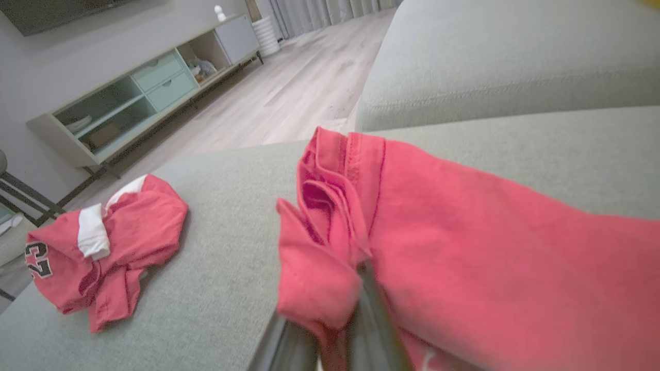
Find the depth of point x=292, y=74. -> 207.9 cm
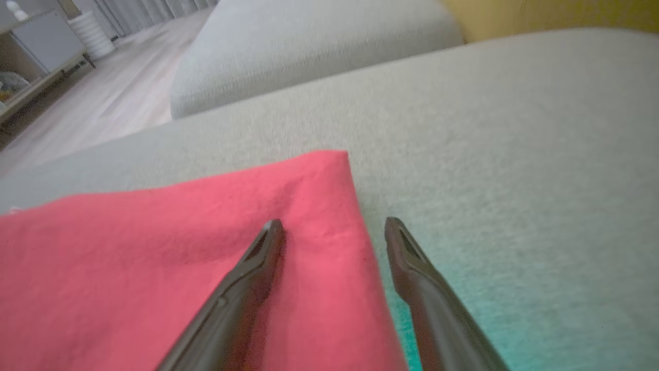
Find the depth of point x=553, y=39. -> 24.4 cm
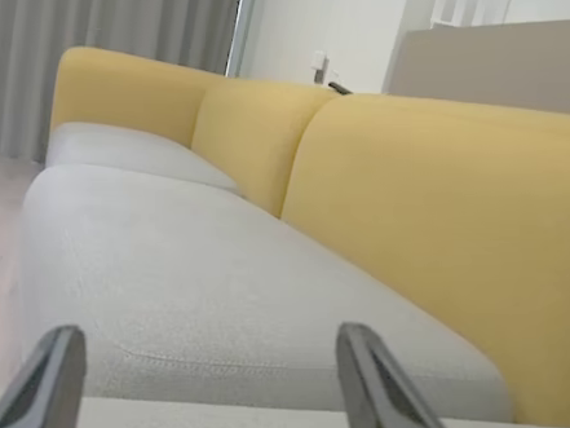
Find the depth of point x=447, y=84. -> 176.4 cm
